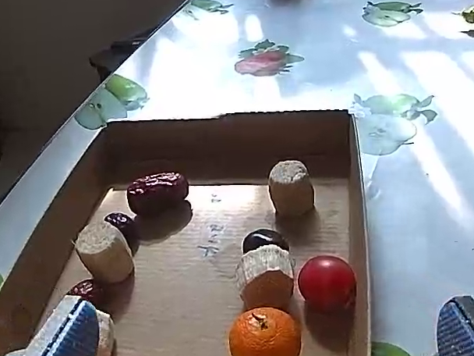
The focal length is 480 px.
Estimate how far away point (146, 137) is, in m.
0.375
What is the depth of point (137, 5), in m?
1.496
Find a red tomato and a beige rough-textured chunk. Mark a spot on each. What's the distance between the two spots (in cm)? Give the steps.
Red tomato: pixel (329, 281), depth ≈ 24.4 cm
Beige rough-textured chunk: pixel (290, 179), depth ≈ 30.2 cm
Offset across the image ≈ 5.5 cm
Depth offset = 30.2 - 24.4 = 5.8 cm
Total distance = √(offset across the image² + depth offset²) = √(5.5² + 5.8²) = 8.0 cm
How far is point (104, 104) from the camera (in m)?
0.444
